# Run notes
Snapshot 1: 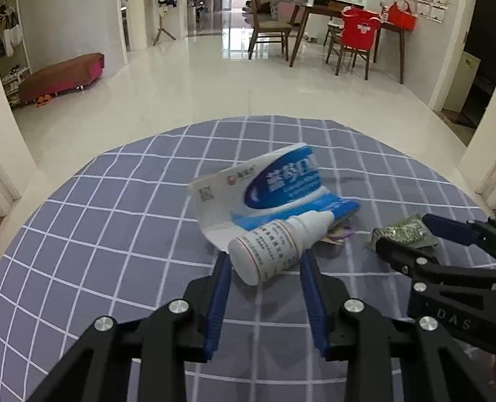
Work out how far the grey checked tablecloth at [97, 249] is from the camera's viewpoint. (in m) 0.179 m, roughly.
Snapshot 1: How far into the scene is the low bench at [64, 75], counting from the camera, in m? The camera is 2.162 m from the low bench at [64, 75].
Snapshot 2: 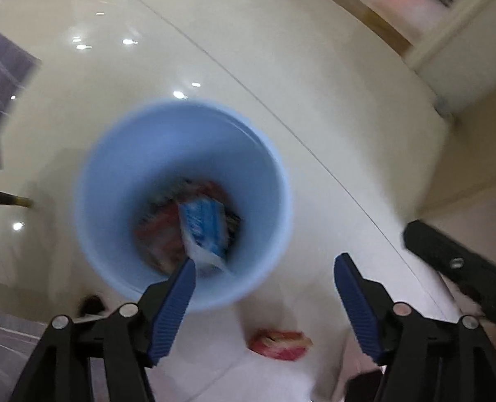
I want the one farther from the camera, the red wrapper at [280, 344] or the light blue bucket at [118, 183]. The red wrapper is more distant.
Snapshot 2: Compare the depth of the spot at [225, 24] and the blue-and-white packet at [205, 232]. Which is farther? That would be the spot at [225, 24].
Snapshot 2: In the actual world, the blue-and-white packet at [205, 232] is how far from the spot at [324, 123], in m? Roughly 0.470 m in a straight line.
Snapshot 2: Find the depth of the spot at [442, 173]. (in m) 0.657 m.
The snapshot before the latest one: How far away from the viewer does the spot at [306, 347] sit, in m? The spot at [306, 347] sits about 0.135 m away.
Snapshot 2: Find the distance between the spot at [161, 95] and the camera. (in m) About 0.581 m from the camera.
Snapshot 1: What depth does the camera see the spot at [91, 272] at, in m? Estimated at 0.165 m.
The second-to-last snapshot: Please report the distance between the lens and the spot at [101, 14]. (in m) 2.077 m, roughly.
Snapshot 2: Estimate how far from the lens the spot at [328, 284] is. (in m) About 0.531 m.
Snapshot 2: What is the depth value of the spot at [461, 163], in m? Looks like 0.575 m.
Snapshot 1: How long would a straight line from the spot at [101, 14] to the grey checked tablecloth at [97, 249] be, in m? About 3.461 m, straight-line.
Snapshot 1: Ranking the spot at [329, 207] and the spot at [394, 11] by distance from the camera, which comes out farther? Farther: the spot at [394, 11]
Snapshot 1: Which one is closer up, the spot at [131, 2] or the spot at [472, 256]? The spot at [472, 256] is nearer.
